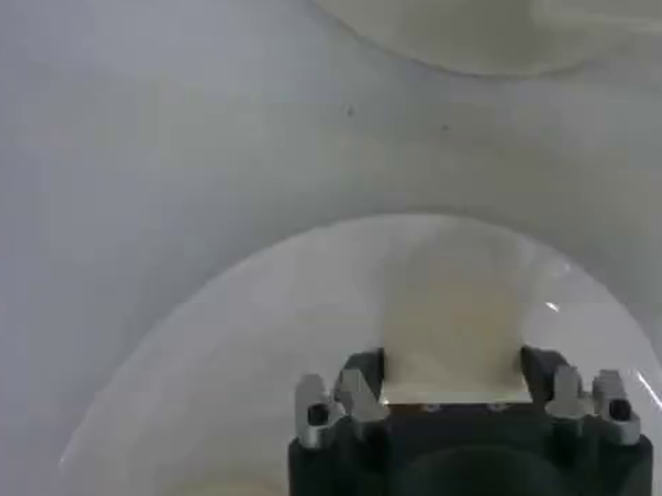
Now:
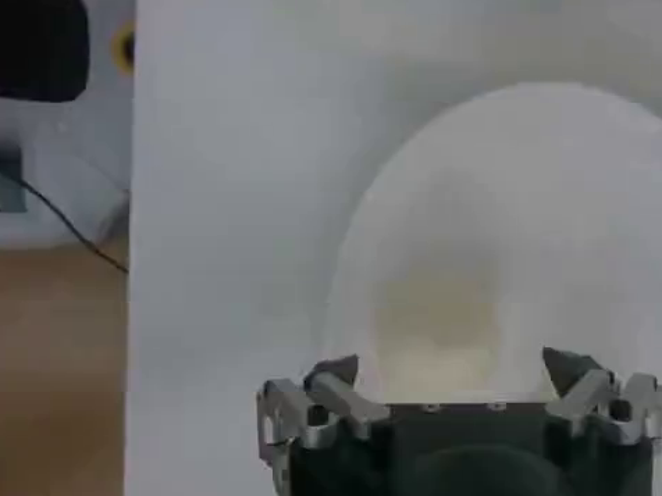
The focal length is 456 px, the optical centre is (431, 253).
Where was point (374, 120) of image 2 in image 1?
[163, 249]
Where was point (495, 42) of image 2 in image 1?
[353, 142]
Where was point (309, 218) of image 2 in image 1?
[48, 391]
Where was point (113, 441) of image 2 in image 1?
out of view
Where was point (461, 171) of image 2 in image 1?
[279, 327]
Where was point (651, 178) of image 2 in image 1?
[560, 331]
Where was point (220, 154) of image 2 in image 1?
out of view
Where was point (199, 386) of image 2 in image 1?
out of view
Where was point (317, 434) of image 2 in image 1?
on the gripper
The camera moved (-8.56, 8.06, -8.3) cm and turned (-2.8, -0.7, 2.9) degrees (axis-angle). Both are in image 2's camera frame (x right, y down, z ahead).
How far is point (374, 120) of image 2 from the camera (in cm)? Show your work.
In image 1: (163, 249)
Lens distortion: small
With the camera's turn undone = (163, 249) rotated by (2.8, 0.7, -2.9) degrees = (170, 240)
Shift in x = 170 - 374 = -204 px
Pixels from centre = 170 - 431 = -261 px
Depth = (focal length · move right - pixels from centre · move ahead) / shift = (456 · (-8.56) - (-261) · (-8.3)) / (-204) = (-3903.36 - 2166.3) / (-204) = -6069.66 / (-204) = 29.8 cm
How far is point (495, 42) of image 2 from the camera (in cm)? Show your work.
In image 1: (353, 142)
Lens distortion: small
With the camera's turn undone = (353, 142) rotated by (2.8, 0.7, -2.9) degrees = (352, 122)
Shift in x = 352 - 495 = -143 px
Pixels from centre = 352 - 431 = -79 px
Depth = (focal length · move right - pixels from centre · move ahead) / shift = (456 · (-8.56) - (-79) · (-8.3)) / (-143) = (-3903.36 - 655.7) / (-143) = -4559.06 / (-143) = 31.9 cm
